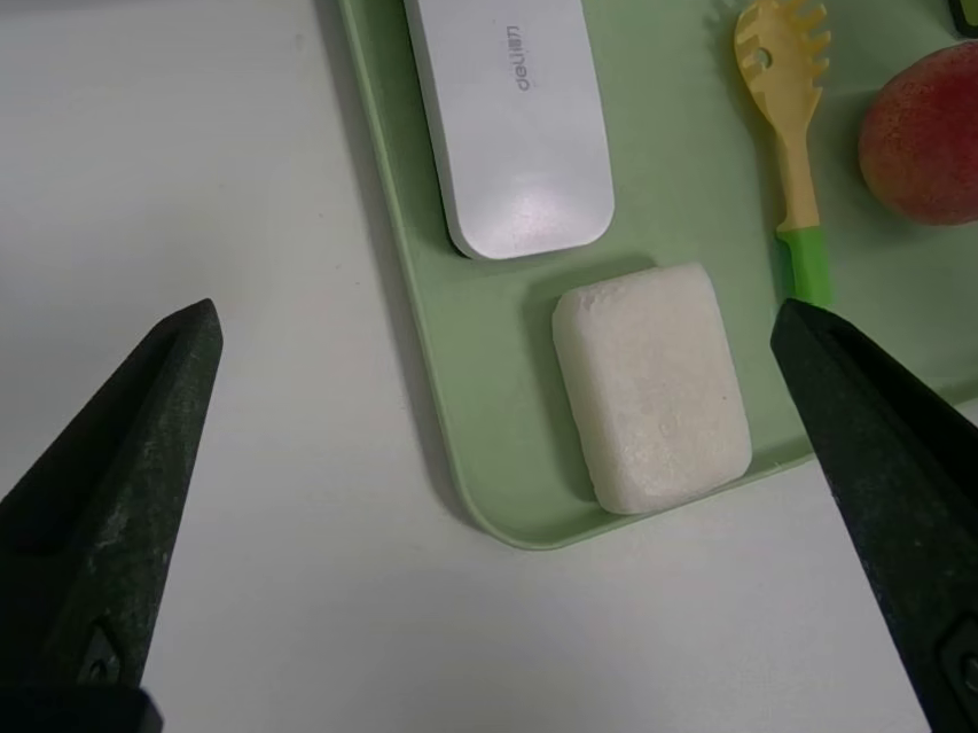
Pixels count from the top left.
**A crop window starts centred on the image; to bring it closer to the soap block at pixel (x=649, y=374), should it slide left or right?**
right

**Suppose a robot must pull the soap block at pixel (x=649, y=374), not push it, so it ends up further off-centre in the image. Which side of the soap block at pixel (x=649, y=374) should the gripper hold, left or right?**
right

